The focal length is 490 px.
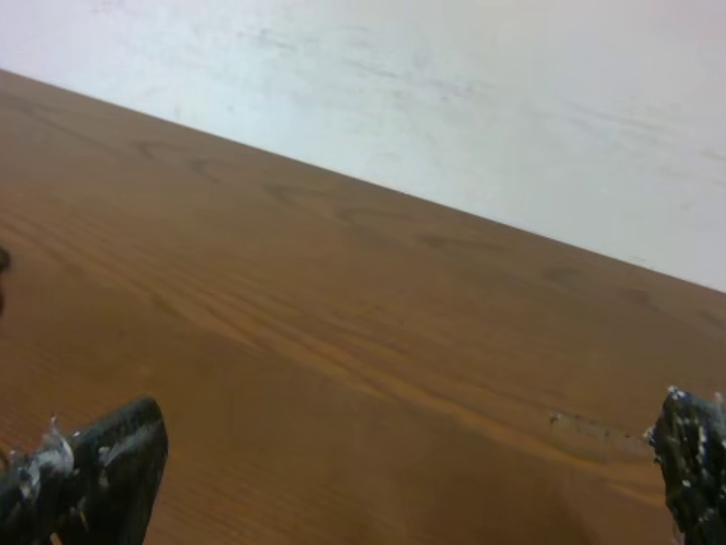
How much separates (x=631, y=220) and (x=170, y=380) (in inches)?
19.26

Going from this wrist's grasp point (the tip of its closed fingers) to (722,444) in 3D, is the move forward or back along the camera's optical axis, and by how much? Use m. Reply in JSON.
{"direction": "back", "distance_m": 0.023}

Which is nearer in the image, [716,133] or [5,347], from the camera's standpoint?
[5,347]

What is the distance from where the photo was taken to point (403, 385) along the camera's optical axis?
343 mm

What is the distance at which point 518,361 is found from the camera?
38.1cm

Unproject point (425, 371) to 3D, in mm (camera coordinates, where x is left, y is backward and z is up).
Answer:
(-47, -358, -72)

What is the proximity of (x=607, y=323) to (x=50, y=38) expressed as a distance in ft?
2.70

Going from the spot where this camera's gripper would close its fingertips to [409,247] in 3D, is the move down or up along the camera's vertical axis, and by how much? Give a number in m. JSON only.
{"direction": "up", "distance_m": 0.060}

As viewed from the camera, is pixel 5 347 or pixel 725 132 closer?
pixel 5 347

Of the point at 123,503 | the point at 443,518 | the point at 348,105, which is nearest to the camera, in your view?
the point at 123,503

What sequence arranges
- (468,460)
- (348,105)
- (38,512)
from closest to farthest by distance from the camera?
1. (38,512)
2. (468,460)
3. (348,105)

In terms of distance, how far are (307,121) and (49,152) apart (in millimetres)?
292

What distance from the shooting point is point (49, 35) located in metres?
0.73

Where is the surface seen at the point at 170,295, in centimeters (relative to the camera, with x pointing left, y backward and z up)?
(14.8, -39.1, -1.8)

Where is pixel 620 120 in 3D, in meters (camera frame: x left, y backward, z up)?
(-0.269, -0.490, 0.159)

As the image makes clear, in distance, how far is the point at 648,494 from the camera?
0.29m

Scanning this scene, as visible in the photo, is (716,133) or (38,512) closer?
(38,512)

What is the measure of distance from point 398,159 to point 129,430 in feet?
1.80

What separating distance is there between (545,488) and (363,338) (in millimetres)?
163

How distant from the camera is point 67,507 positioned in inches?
2.83

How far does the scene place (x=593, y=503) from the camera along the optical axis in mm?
280

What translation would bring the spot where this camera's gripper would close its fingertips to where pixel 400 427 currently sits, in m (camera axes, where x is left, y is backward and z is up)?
(-0.017, -0.216, -0.064)

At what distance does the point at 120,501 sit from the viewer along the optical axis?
87mm

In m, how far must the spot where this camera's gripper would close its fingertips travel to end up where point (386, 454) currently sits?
0.21

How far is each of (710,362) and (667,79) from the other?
27.5 cm

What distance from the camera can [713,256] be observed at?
0.51 metres

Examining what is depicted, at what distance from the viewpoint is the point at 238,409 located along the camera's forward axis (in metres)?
0.31
